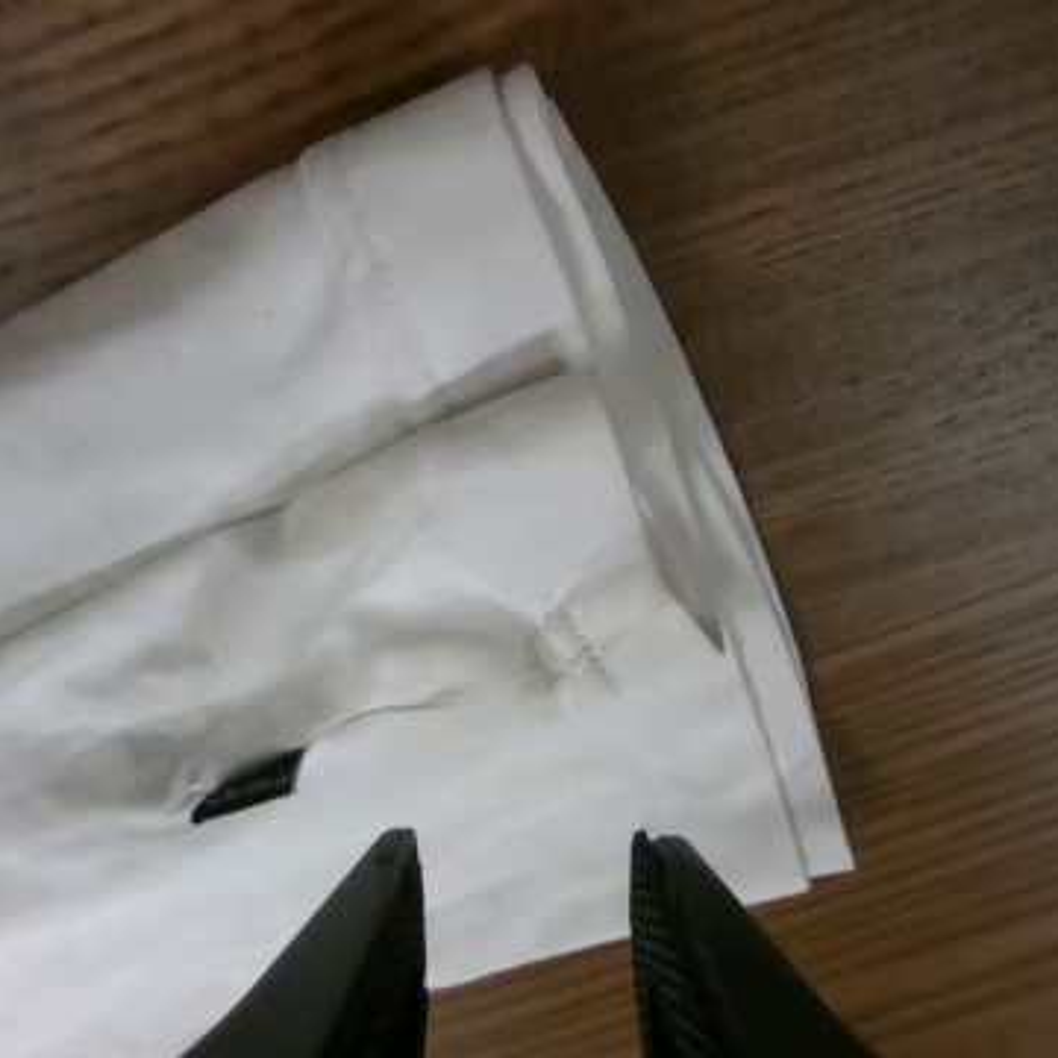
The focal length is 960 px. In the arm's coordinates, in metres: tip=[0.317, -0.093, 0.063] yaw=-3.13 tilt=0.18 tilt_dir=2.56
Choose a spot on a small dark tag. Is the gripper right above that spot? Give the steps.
Small dark tag: pixel (260, 783)
Spot straight below the gripper: (489, 530)
Gap right in the image: about -0.045 m
Gap up in the image: about -0.054 m
Image right, in the arm's axes = (cos(yaw), sin(yaw)) = (cos(-3.13), sin(-3.13)) = (-1.000, -0.012)
Image up, in the arm's axes = (-sin(yaw), cos(yaw)) = (0.012, -1.000)
Move = gap right * image right + gap up * image up = -0.045 * (-1.000, -0.012) + (-0.054) * (0.012, -1.000) = (0.044, 0.055) m
Goal = tip + move = (0.317, -0.093) + (0.044, 0.055) = (0.361, -0.038) m
Length of the move = sqrt(0.044^2 + 0.055^2) = 0.070 m
Lined up (within 0.02 m)? 0.070 >= 0.02, so no
